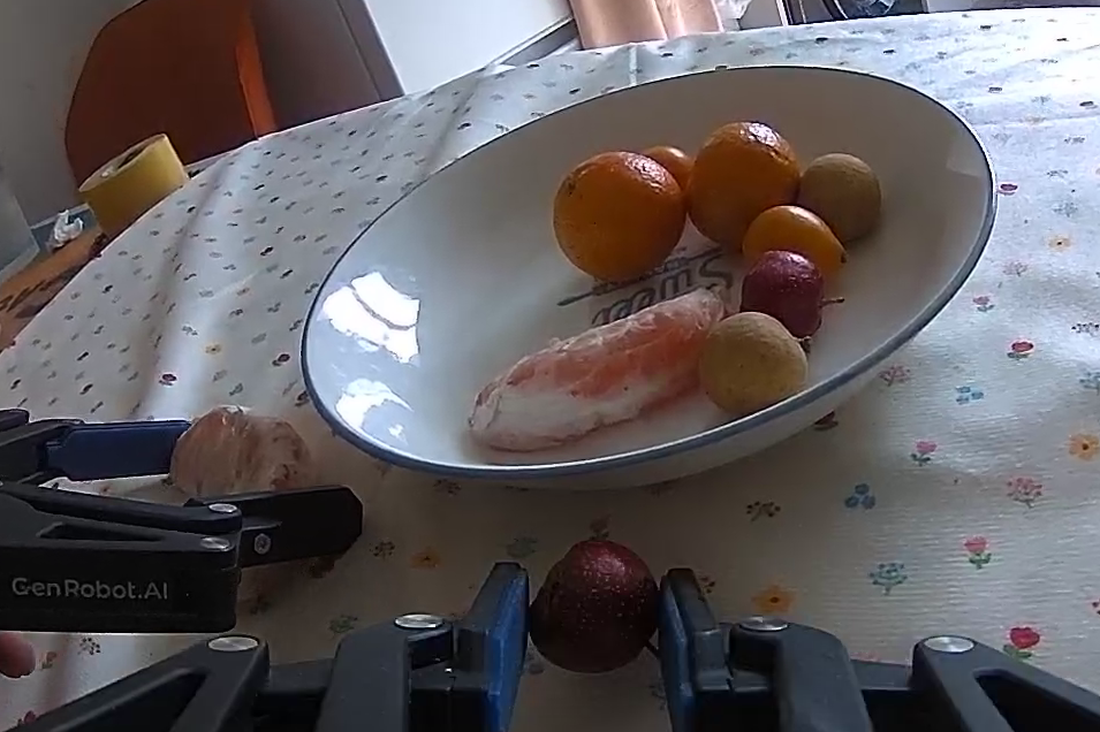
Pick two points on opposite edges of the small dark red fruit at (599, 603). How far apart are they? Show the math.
Actual size ≈ 2.2 cm
Edges: (566, 670), (627, 548)
Apparent size = sqrt((627 - 566)^2 + (670 - 548)^2) = 136 px
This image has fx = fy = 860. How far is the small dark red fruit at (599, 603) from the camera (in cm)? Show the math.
Distance = focal length * actual size / apparent size = 860 * 2.2 / 136 = 13.9 cm
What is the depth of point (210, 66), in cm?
105.2
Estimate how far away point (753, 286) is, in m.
0.221
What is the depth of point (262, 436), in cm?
24.6
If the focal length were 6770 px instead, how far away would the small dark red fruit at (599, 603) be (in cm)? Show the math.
Distance = focal length * actual size / apparent size = 6770 * 2.2 / 136 = 109.5 cm
